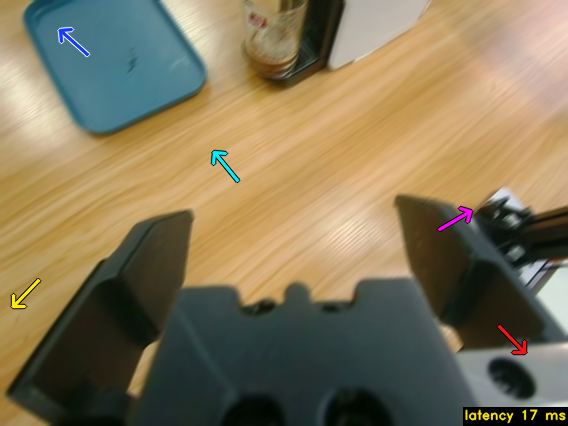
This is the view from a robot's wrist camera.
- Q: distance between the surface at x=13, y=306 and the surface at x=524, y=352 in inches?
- approx 15.9 inches
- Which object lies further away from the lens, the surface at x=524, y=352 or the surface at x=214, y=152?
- Looks like the surface at x=214, y=152.
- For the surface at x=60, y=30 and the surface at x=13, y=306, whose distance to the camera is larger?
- The surface at x=60, y=30, I'd say.
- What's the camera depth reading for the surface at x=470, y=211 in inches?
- Roughly 14.0 inches from the viewpoint.
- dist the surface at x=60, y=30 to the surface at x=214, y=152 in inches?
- About 10.7 inches, straight-line.
